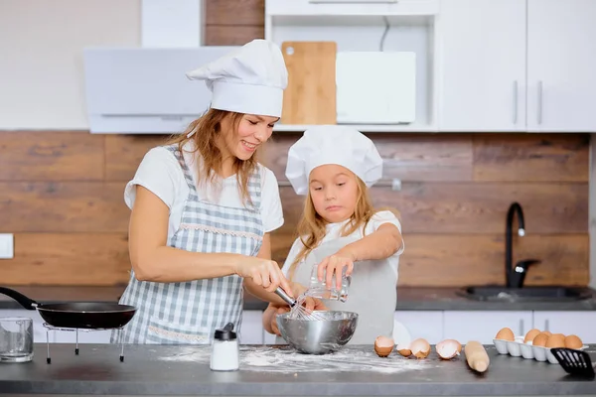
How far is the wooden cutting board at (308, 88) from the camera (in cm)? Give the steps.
Edges: (308, 41), (308, 124)
True size ≈ 32.2 cm
Size in the image = 124 - 41 = 83 px
Focal length ≈ 850 px
Distance = focal length * true size / size in the image = 850 * 32.2 / 83 = 329.8 cm
